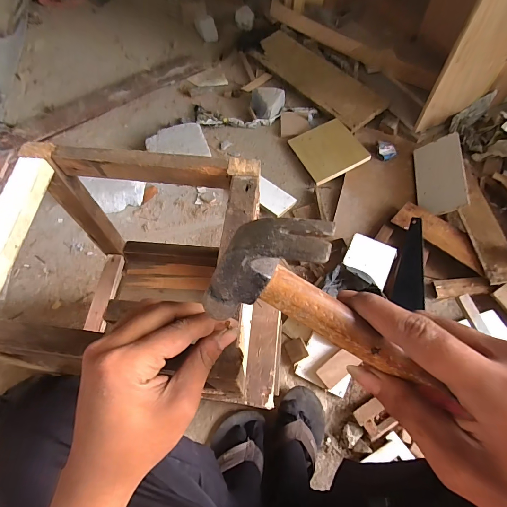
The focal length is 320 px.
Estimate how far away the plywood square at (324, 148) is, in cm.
109.1
